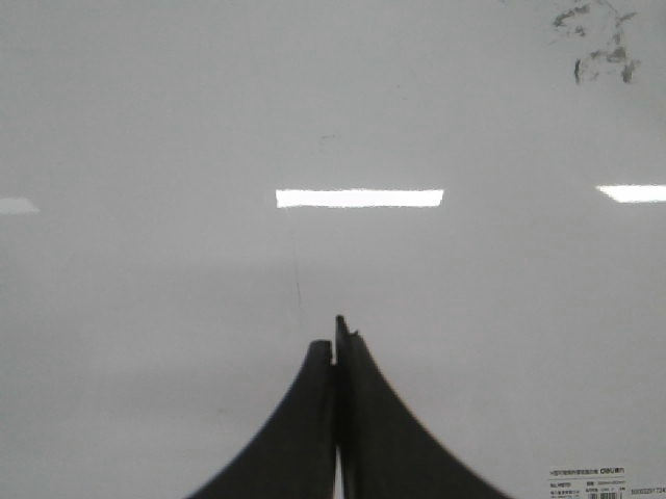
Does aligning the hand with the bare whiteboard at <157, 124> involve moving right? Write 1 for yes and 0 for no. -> 0
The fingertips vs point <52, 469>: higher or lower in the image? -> higher
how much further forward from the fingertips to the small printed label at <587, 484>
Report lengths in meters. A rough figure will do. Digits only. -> 0.17
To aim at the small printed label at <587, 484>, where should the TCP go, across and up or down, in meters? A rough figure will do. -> right: 0.17 and down: 0.21
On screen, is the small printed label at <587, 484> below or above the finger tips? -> below
